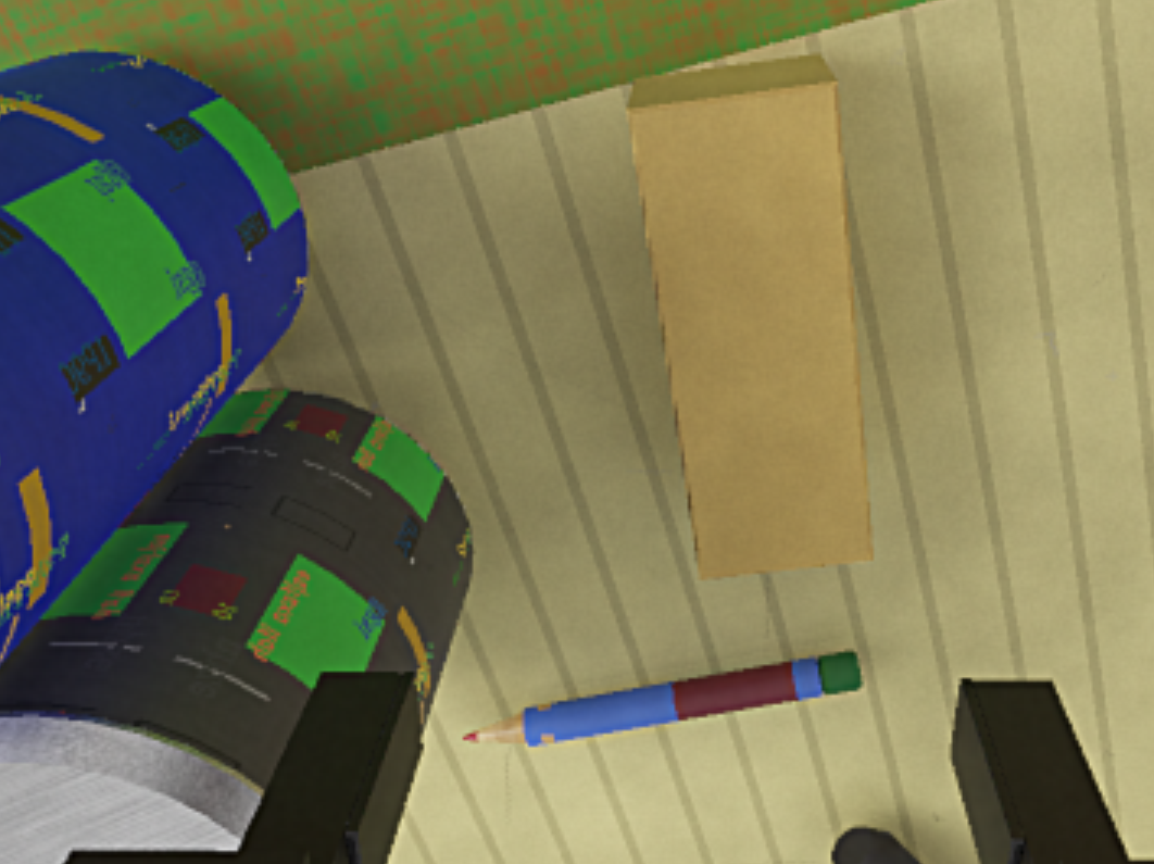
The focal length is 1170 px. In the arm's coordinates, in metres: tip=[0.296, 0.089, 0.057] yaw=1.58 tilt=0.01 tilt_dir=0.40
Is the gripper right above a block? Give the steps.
Block: pixel (757, 311)
Where the gripper would land: (691, 346)
Gap right in the picture: about 0.012 m
Gap up in the picture: about 0.007 m
Picture right, in the arm's axes = (cos(yaw), sin(yaw)) = (cos(1.58), sin(1.58)) = (-0.009, 1.000)
Picture up, in the arm's axes = (-sin(yaw), cos(yaw)) = (-1.000, -0.009)
Move = gap right * picture right + gap up * picture up = 0.012 * (-0.009, 1.000) + 0.007 * (-1.000, -0.009) = (-0.007, 0.012) m
New position = tip + move = (0.296, 0.089) + (-0.007, 0.012) = (0.289, 0.101) m
Distance to move = sqrt((-0.007)^2 + 0.012^2) = 0.014 m
Lined up (within 0.02 m)? 0.014 < 0.02, so yes
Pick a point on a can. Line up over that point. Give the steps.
Can: pixel (148, 692)
Where the gripper would land: (691, 346)
Gap right in the picture: about -0.071 m
Gap up in the picture: about -0.023 m
Picture right, in the arm's axes = (cos(yaw), sin(yaw)) = (cos(1.58), sin(1.58)) = (-0.009, 1.000)
Picture up, in the arm's axes = (-sin(yaw), cos(yaw)) = (-1.000, -0.009)
Move = gap right * picture right + gap up * picture up = -0.071 * (-0.009, 1.000) + (-0.023) * (-1.000, -0.009) = (0.024, -0.071) m
New position = tip + move = (0.296, 0.089) + (0.024, -0.071) = (0.320, 0.018) m
Distance to move = sqrt(0.024^2 + (-0.071)^2) = 0.075 m
Lined up to begin with (within 0.02 m)? 0.075 >= 0.02, so no
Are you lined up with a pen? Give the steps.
Pen: pixel (679, 702)
Where the gripper would land: (691, 346)
Gap right in the picture: about -0.001 m
Gap up in the picture: about -0.098 m
Picture right, in the arm's axes = (cos(yaw), sin(yaw)) = (cos(1.58), sin(1.58)) = (-0.009, 1.000)
Picture up, in the arm's axes = (-sin(yaw), cos(yaw)) = (-1.000, -0.009)
Move = gap right * picture right + gap up * picture up = -0.001 * (-0.009, 1.000) + (-0.098) * (-1.000, -0.009) = (0.098, 0.000) m
New position = tip + move = (0.296, 0.089) + (0.098, 0.000) = (0.394, 0.089) m
Distance to move = sqrt(0.098^2 + 0.000^2) = 0.098 m
Lined up (within 0.02 m)? 0.098 >= 0.02, so no
